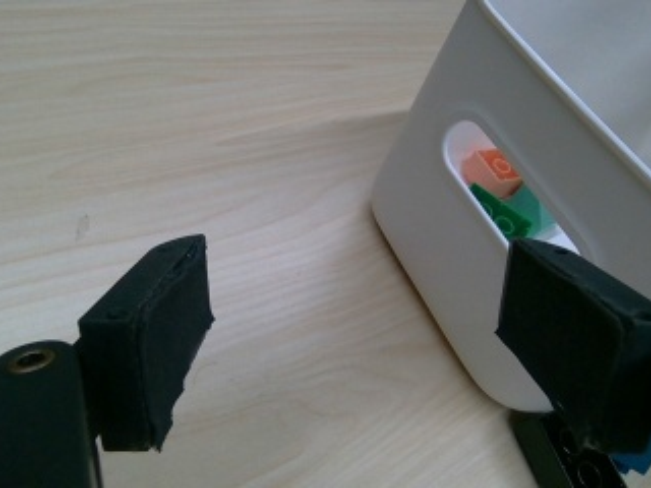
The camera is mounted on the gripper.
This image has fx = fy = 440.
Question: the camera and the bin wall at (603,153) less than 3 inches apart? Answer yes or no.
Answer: No.

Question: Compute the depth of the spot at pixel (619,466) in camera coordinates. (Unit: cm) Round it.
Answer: 23 centimetres.

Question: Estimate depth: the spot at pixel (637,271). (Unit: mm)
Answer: 145 millimetres.

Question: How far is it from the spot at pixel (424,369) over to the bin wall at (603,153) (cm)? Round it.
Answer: 15 centimetres.

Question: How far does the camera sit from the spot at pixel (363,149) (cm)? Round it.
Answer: 33 centimetres.

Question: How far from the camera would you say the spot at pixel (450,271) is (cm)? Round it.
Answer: 23 centimetres.

